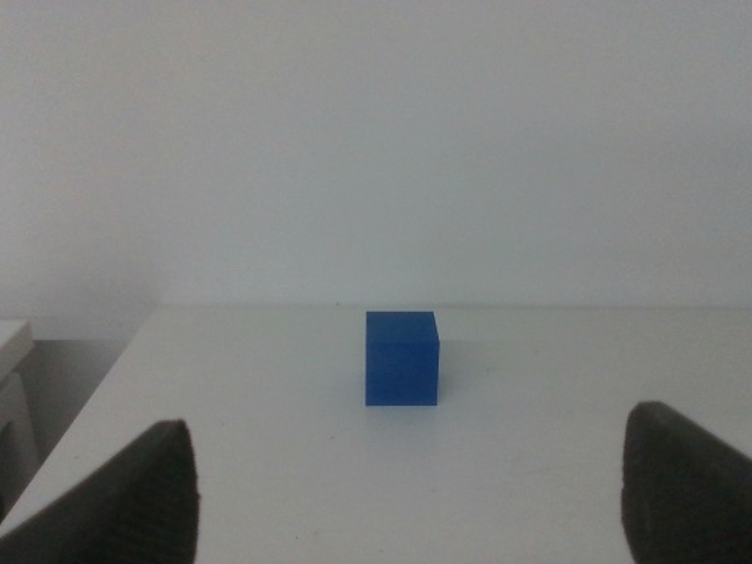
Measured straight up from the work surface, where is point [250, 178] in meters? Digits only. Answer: 0.122
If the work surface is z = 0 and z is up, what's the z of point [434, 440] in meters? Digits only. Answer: 0.000
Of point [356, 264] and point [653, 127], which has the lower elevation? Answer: point [356, 264]
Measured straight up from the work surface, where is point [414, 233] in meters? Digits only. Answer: 0.073
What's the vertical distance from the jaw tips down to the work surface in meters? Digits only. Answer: 0.199
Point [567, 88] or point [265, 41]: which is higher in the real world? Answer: point [265, 41]
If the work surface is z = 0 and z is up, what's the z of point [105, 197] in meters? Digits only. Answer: 0.105
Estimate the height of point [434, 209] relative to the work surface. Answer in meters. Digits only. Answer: 0.094
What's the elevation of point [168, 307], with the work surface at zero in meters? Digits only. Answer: 0.000
